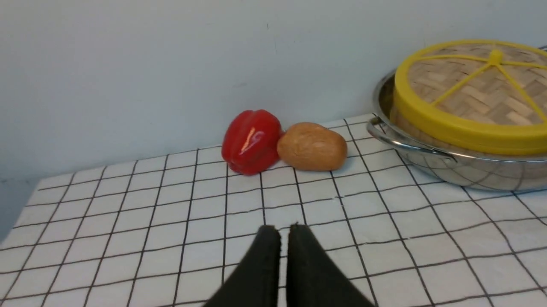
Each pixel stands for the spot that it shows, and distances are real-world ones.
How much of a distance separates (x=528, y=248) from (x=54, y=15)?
22.80 inches

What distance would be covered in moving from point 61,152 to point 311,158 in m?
0.370

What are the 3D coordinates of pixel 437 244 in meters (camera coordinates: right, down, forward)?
(0.162, 0.087, 0.389)

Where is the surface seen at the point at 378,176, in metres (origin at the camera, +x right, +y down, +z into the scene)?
(0.130, 0.023, 0.488)

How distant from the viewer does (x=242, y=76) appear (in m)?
0.553

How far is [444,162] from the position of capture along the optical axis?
42.1cm

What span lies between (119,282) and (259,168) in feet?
0.712

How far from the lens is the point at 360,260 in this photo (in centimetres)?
38.6

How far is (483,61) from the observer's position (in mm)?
466

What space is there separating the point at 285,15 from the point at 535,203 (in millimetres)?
372

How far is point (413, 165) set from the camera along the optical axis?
0.495 meters

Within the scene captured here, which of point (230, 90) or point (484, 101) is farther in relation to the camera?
point (230, 90)

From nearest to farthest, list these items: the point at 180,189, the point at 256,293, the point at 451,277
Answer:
the point at 256,293 → the point at 451,277 → the point at 180,189

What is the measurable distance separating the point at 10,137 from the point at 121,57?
0.204 meters

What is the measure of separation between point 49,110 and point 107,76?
0.096 meters

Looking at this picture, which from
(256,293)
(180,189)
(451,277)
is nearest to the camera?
(256,293)

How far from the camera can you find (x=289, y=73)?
1.848 ft

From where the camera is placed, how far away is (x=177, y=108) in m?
0.563

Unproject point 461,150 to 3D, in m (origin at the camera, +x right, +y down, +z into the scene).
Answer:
(0.199, -0.008, 0.417)

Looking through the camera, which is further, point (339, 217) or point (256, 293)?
point (339, 217)

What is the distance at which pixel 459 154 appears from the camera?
39.5 cm

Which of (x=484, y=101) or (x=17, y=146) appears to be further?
(x=17, y=146)

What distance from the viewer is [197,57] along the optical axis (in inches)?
20.73
